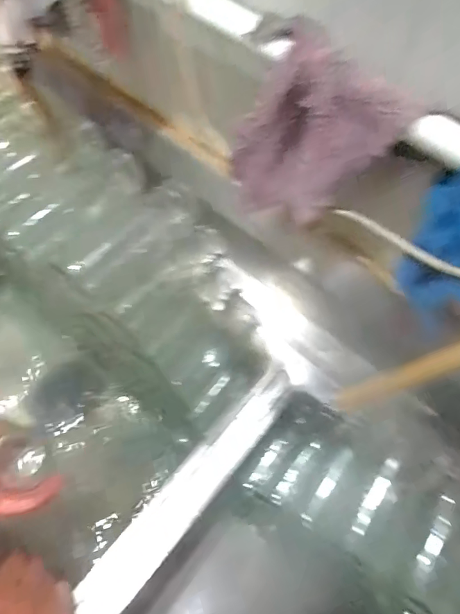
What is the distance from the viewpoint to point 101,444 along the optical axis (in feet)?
2.008

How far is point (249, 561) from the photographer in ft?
2.158

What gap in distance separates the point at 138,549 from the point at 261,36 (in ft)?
1.672

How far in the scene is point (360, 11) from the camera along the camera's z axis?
0.368 metres

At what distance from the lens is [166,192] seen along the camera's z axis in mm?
410

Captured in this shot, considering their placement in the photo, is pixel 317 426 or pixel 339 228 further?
pixel 317 426

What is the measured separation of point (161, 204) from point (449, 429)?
0.424 m

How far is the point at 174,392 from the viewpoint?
47.4 centimetres

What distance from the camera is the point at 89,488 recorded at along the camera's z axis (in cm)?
58.3

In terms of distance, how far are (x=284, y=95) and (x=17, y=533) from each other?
58.1 centimetres

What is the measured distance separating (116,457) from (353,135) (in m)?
0.500

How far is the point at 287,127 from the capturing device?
0.376m

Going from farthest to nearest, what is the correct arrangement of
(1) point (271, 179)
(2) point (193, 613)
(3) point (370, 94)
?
1. (2) point (193, 613)
2. (1) point (271, 179)
3. (3) point (370, 94)

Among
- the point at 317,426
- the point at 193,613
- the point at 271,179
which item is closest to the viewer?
the point at 271,179

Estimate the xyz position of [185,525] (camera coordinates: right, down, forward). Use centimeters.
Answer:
(-4.9, 24.3, 48.8)

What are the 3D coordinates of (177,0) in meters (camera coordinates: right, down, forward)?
(-0.045, -0.261, 0.373)

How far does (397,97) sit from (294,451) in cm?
40.3

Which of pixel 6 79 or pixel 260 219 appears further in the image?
pixel 260 219

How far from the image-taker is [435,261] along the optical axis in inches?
13.66

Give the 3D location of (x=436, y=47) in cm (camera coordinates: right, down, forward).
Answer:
(13.6, -17.0, 28.7)

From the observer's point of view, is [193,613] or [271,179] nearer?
[271,179]

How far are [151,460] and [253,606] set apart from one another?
0.264 meters

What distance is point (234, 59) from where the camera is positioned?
403 millimetres
